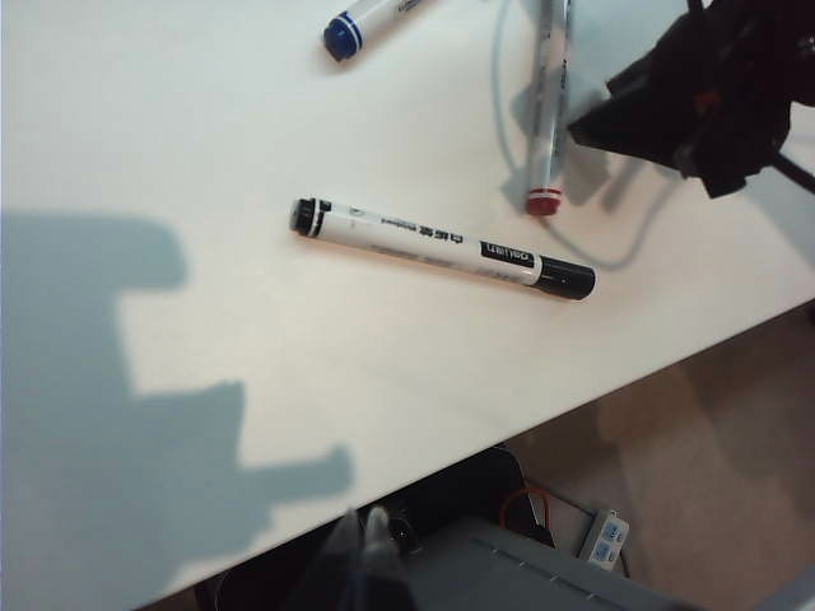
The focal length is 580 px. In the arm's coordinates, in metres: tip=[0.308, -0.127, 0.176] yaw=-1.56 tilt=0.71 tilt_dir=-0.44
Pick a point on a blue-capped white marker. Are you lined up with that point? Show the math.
Blue-capped white marker: at (369, 22)
Where the gripper would land, going straight down: (264, 439)
Offset right in the picture ≈ 0.031 m
Offset up in the picture ≈ 0.175 m
Picture right, in the arm's axes = (cos(yaw), sin(yaw)) = (cos(-1.56), sin(-1.56)) = (0.011, -1.000)
Picture up, in the arm's axes = (-sin(yaw), cos(yaw)) = (1.000, 0.011)
Move = offset right × picture right + offset up × picture up = 0.031 × (0.011, -1.000) + 0.175 × (1.000, 0.011) = (0.175, -0.029) m
New position = tip + move = (0.308, -0.127) + (0.175, -0.029) = (0.483, -0.156) m
Distance to move = √(0.175² + (-0.029)²) = 0.177 m
Lined up (within 0.02 m)? 0.177 ≥ 0.02, so no
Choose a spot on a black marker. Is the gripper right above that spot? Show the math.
Black marker: at (321, 219)
Where the gripper would land, going straight down: (264, 439)
Offset right in the picture ≈ 0.015 m
Offset up in the picture ≈ 0.088 m
Picture right, in the arm's axes = (cos(yaw), sin(yaw)) = (cos(-1.56), sin(-1.56)) = (0.011, -1.000)
Picture up, in the arm's axes = (-sin(yaw), cos(yaw)) = (1.000, 0.011)
Move = offset right × picture right + offset up × picture up = 0.015 × (0.011, -1.000) + 0.088 × (1.000, 0.011) = (0.088, -0.014) m
New position = tip + move = (0.308, -0.127) + (0.088, -0.014) = (0.396, -0.141) m
Distance to move = √(0.088² + (-0.014)²) = 0.089 m
Lined up (within 0.02 m)? 0.089 ≥ 0.02, so no
